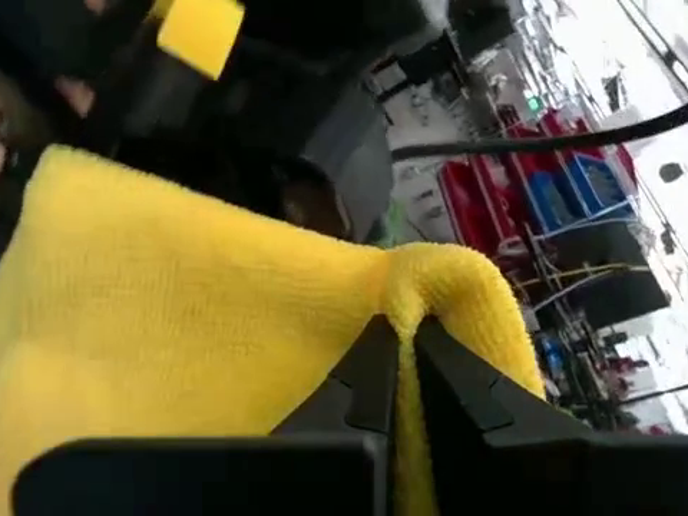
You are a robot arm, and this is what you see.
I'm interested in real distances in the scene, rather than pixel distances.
Straight-line distance, pixel (x=187, y=480) to pixel (x=650, y=459)? Answer: 34 mm
Straight-line distance, pixel (x=333, y=363) to pixel (x=181, y=254)? Answer: 41 mm
Straight-line distance, pixel (x=609, y=311) to pixel (x=151, y=369)? Answer: 3454 mm
